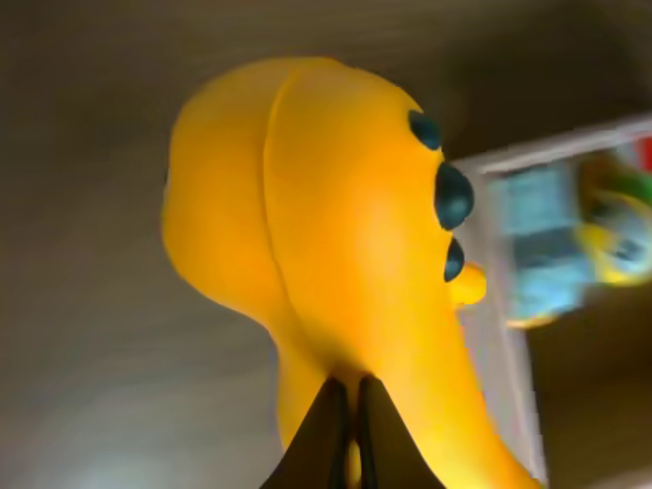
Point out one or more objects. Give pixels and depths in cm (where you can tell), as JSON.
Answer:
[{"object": "toy", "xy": [317, 219], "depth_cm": 8.2}, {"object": "box", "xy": [519, 341]}]

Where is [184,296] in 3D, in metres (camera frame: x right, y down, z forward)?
(-0.093, 0.034, 0.297)

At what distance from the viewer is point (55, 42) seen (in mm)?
272

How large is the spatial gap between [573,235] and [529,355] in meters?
0.12

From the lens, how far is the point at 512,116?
0.933ft

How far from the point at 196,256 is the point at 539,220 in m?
0.20

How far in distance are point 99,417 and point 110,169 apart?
0.548 ft

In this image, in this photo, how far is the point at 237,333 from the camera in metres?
0.30

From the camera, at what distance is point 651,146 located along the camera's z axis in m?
0.26

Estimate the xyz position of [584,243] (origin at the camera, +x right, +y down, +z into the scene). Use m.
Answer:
(0.141, 0.000, 0.230)

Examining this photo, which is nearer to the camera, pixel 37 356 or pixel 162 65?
pixel 162 65

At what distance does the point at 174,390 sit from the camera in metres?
0.31

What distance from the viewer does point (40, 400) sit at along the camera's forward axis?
304mm

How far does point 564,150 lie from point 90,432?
1.110ft

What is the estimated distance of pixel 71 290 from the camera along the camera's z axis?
29.5cm

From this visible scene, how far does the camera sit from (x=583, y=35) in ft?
0.91

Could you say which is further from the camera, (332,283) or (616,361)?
(616,361)

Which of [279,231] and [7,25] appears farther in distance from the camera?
[7,25]
